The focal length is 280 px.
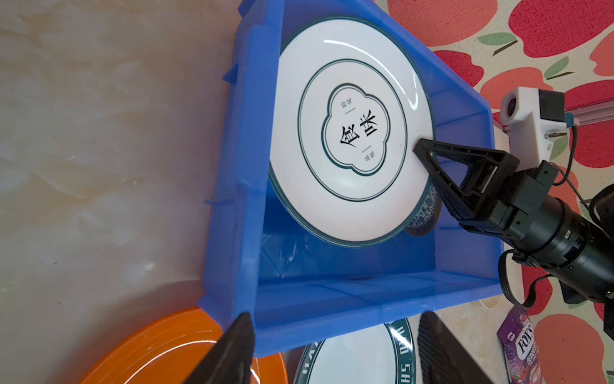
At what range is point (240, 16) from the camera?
10.24 inches

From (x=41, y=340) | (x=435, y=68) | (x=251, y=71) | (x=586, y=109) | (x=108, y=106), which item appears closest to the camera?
(x=251, y=71)

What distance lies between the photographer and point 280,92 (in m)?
0.192

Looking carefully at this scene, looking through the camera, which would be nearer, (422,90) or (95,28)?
(95,28)

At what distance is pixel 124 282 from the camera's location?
20.2cm

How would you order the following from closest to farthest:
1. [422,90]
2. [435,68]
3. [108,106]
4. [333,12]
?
1. [108,106]
2. [333,12]
3. [422,90]
4. [435,68]

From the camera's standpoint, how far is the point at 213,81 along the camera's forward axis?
0.242 m

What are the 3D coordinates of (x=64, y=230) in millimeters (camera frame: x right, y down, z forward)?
(-142, 20, 186)

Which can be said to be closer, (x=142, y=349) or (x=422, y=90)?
(x=142, y=349)

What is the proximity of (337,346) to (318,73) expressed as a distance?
0.245 meters

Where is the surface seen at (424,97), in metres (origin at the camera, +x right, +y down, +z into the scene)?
(0.116, -0.087, 0.256)

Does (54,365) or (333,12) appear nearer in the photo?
(54,365)

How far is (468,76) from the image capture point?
0.534 meters

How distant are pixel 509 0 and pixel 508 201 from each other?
0.342 metres

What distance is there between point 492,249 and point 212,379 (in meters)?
0.359

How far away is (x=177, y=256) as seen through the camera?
22.0 cm

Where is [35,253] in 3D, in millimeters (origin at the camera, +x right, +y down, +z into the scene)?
(-150, 31, 179)

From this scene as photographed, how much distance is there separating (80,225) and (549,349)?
0.917 metres

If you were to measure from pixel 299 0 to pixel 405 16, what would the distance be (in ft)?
0.861

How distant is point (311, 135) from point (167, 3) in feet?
0.500

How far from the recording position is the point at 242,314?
9.6cm

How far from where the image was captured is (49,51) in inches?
7.27

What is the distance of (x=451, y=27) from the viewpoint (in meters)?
0.413
